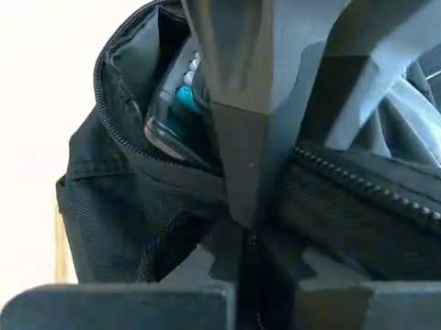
The zip teeth near (415, 207) and the spot at pixel (141, 224) are 9.1 cm apart.
The spot at pixel (62, 118) and the spot at pixel (393, 62) are 18.3 cm apart.
The spot at pixel (52, 30) and the spot at pixel (71, 128) are 7.5 cm apart.
The spot at pixel (367, 100) and the spot at pixel (118, 15) are 24.0 cm apart.
Measured from the camera, the farther of the zip teeth near (415, 207) and the spot at pixel (52, 30) is the spot at pixel (52, 30).
The spot at pixel (393, 62) lies at roughly 7.6 cm from the camera.
The spot at pixel (62, 118) lies at roughly 18.8 cm from the camera.
Checking the spot at pixel (141, 224) against the spot at pixel (367, 100), the one with less depth is the spot at pixel (367, 100).
